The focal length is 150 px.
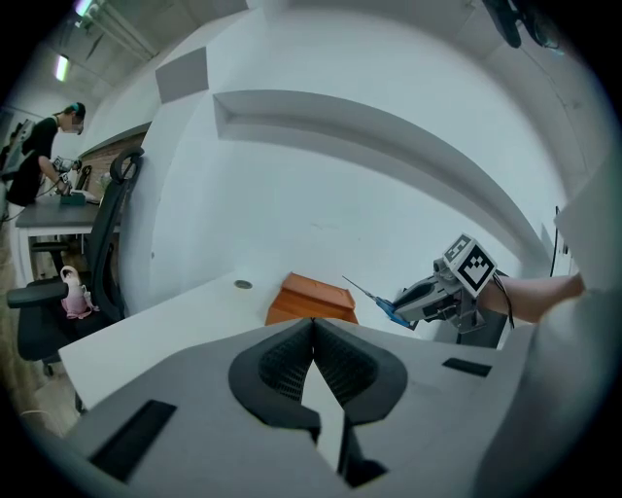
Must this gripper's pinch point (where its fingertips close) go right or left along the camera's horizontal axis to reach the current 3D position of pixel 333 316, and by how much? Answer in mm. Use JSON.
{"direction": "right", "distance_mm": 64}

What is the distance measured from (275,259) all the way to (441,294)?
21.88 inches

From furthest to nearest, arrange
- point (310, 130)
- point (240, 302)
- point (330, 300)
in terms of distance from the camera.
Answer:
point (310, 130), point (330, 300), point (240, 302)

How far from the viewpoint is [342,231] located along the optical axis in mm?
581

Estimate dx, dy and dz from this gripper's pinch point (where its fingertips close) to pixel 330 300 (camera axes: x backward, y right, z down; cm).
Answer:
(-35.1, 5.3, 11.5)

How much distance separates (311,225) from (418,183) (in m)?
0.520

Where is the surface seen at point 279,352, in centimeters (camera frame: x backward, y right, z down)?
(-6.9, -1.8, 5.6)

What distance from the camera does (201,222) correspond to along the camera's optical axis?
0.616 meters

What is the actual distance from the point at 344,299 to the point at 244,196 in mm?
588

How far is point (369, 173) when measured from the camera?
0.554 m

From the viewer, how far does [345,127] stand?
0.535 meters

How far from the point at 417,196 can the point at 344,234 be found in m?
0.378

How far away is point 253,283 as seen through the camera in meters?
0.558

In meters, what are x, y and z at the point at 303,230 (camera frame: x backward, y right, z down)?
(-0.589, -0.034, -0.076)

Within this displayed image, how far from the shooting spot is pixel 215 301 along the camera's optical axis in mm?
363

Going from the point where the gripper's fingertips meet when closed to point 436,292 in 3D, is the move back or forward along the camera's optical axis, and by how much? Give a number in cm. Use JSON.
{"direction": "forward", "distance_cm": 8.8}

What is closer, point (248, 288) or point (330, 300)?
point (330, 300)

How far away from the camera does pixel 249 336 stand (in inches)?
3.05

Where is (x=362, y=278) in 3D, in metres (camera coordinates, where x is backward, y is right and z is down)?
(-0.591, 0.214, 0.127)

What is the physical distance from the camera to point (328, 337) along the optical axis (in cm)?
8.8

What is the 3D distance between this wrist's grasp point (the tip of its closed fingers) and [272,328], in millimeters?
40

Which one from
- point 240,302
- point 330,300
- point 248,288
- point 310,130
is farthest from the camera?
point 310,130

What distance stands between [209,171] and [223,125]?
260 millimetres

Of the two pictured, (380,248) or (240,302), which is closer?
(240,302)

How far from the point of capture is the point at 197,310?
0.295 m

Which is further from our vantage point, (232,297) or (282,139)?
(282,139)

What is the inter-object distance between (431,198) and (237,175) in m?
0.896
